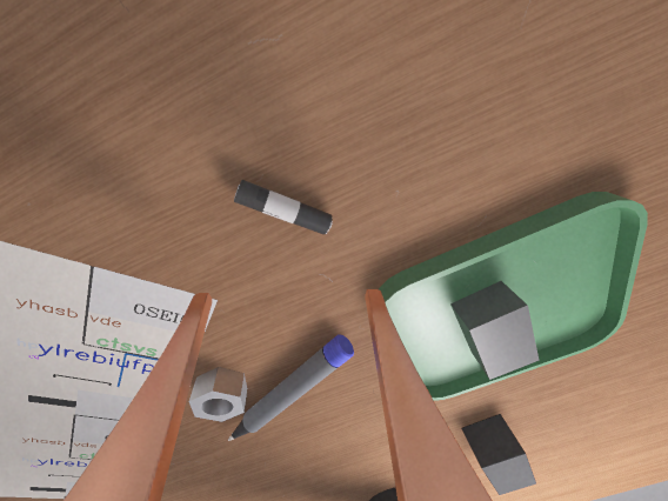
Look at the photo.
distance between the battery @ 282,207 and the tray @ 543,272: 16.3 centimeters
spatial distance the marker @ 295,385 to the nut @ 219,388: 4.9 centimeters
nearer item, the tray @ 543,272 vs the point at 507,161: the point at 507,161
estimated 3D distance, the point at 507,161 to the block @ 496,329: 9.3 centimeters
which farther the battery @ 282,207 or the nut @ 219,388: the nut
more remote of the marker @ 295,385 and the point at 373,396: the point at 373,396
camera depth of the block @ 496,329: 15.8 centimeters
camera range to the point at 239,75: 9.5 centimeters
